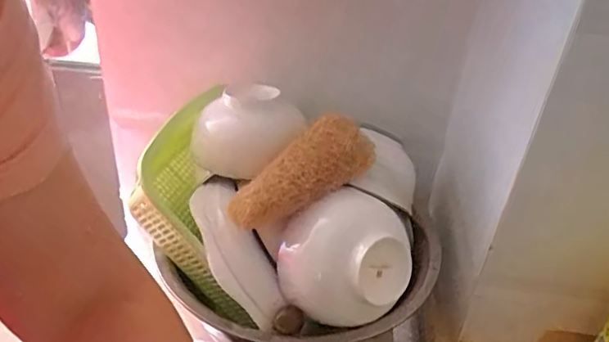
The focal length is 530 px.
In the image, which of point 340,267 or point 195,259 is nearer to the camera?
point 340,267

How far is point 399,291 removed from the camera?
445 mm

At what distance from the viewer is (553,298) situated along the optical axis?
19.20 inches

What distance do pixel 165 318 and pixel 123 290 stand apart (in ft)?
0.120

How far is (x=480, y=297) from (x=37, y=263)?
0.380m

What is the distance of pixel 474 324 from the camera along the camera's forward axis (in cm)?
51.7

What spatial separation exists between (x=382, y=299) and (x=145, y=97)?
41.1cm

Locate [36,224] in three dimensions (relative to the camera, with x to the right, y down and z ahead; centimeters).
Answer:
(-18.0, 3.6, 35.5)

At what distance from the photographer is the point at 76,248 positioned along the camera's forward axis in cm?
36.5

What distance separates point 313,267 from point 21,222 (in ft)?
0.759

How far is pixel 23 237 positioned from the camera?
13.94 inches

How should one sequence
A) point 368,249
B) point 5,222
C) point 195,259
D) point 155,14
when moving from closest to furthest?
point 5,222 → point 368,249 → point 195,259 → point 155,14

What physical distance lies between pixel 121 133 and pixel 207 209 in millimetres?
261

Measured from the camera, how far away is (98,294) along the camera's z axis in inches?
14.65

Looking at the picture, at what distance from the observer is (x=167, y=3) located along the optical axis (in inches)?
25.11

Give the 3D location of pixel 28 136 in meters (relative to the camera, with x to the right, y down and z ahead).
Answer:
(-0.146, -0.018, 0.279)

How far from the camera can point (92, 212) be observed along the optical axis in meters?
0.363

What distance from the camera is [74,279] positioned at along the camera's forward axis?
36.8 cm

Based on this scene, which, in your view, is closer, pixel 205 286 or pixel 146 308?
pixel 146 308

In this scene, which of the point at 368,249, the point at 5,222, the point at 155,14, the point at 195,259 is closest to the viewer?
the point at 5,222

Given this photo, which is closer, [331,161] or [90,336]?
[90,336]

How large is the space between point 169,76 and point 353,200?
323mm

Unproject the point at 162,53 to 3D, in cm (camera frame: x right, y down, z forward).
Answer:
(-17.8, -14.7, 66.2)
